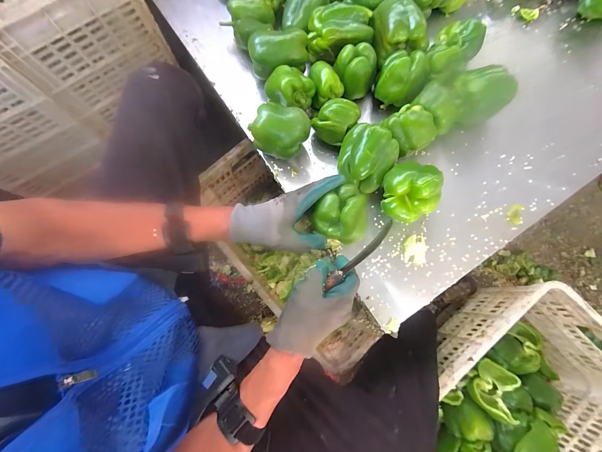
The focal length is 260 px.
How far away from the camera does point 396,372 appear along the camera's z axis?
0.54 meters

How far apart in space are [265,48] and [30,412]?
0.56 m

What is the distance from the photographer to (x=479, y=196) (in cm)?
49.8

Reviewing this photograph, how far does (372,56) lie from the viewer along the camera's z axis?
1.636 feet

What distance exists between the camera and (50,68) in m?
0.54

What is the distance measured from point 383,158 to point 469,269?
24.7cm

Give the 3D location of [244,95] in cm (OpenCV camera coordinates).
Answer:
(-11.9, -27.4, 55.1)

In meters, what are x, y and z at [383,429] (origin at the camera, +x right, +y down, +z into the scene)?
(0.121, 0.296, 0.382)

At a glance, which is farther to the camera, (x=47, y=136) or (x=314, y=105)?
(x=47, y=136)

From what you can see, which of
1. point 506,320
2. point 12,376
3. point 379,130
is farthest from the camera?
point 506,320

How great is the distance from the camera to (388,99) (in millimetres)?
521

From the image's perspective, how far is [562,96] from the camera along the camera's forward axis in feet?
1.82

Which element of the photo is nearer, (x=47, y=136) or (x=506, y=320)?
(x=506, y=320)

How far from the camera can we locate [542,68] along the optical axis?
0.57 meters

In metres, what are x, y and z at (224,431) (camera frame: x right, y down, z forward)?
(-0.091, 0.243, 0.311)

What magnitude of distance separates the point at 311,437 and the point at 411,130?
19.94 inches

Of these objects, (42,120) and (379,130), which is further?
(42,120)

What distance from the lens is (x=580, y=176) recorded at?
0.51 meters

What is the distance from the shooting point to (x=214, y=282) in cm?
81.1

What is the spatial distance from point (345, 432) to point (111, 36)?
33.64 inches

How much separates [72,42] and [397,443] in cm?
91.1

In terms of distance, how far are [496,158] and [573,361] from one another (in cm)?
59.4

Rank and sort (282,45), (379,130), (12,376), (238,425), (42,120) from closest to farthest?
(12,376), (238,425), (379,130), (282,45), (42,120)
